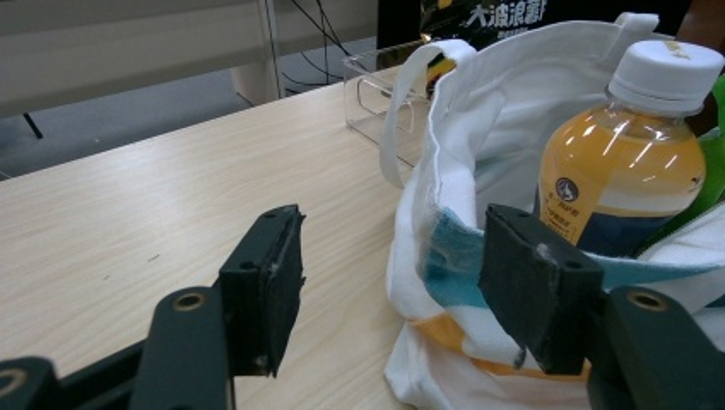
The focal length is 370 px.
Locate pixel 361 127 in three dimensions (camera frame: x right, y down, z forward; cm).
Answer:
(-0.1, -9.3, 44.3)

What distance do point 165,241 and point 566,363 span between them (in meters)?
0.302

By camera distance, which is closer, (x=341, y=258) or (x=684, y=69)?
(x=684, y=69)

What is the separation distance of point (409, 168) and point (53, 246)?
0.312 metres

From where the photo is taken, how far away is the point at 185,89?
2171mm

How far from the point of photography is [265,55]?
1.597 metres

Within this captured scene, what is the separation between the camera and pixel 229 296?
0.069 meters

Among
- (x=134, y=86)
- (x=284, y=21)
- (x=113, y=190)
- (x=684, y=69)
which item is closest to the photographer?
(x=684, y=69)

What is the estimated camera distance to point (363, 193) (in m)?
0.347

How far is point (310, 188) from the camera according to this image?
1.159 ft

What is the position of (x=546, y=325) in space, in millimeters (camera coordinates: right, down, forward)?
(36, 23, 72)

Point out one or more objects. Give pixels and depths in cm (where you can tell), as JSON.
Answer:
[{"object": "clear plastic box", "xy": [385, 89]}, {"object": "orange drink bottle", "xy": [628, 154], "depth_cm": 14.9}, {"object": "white tote bag", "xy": [505, 120], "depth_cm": 31.8}, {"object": "bare wooden counter", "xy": [163, 205], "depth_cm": 33.4}]

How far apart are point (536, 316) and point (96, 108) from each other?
2.454 meters

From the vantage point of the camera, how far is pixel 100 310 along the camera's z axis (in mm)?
248

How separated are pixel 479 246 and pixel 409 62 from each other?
0.136 meters

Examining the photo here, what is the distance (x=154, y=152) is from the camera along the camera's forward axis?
1.329 ft

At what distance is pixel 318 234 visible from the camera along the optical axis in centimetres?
30.5

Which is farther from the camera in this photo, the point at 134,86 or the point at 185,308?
the point at 134,86
